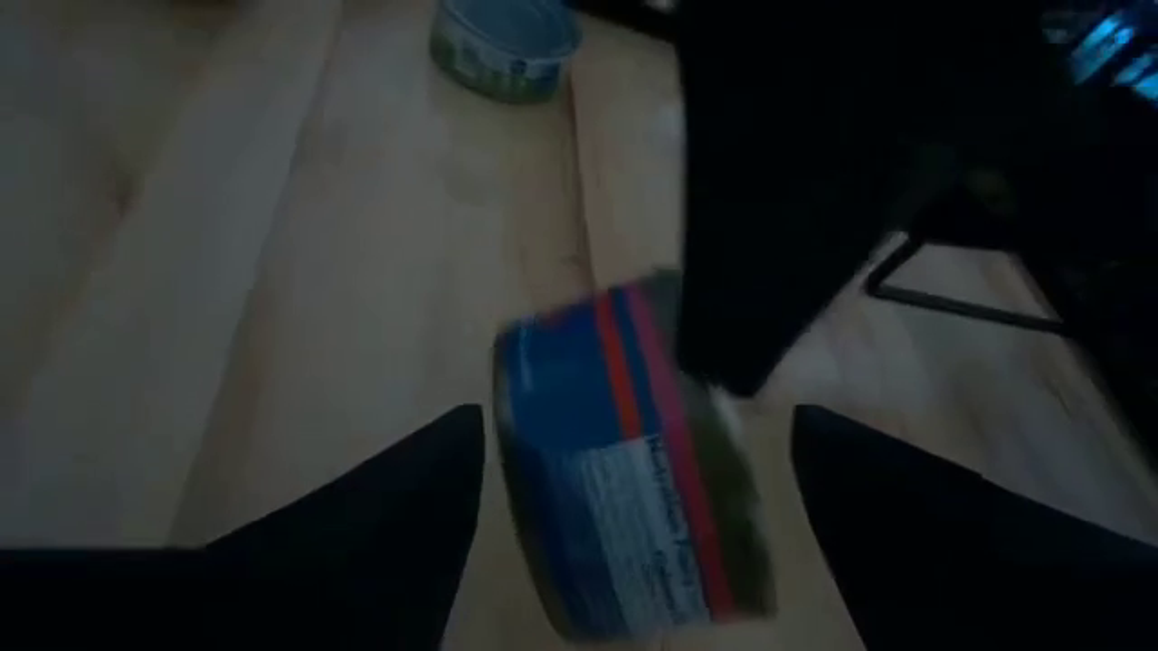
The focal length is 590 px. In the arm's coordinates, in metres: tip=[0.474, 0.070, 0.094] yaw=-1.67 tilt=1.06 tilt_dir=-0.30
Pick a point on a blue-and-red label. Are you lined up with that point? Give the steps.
Blue-and-red label: at (616, 480)
Spot straight below the gripper: (640, 429)
Gap right in the image ≈ -0.004 m
Gap up in the image ≈ -0.009 m
Image right, in the arm's axes = (cos(yaw), sin(yaw)) = (cos(-1.67), sin(-1.67)) = (-0.099, -0.995)
Image up, in the arm's axes = (-sin(yaw), cos(yaw)) = (0.995, -0.099)
Move = gap right × image right + gap up × image up = -0.004 × (-0.099, -0.995) + (-0.009) × (0.995, -0.099) = (-0.009, 0.005) m
New position = tip + move = (0.474, 0.070) + (-0.009, 0.005) = (0.465, 0.075) m
Distance to move = √((-0.009)² + 0.005²) = 0.010 m
Lined up (within 0.02 m)? 0.010 < 0.02, so yes
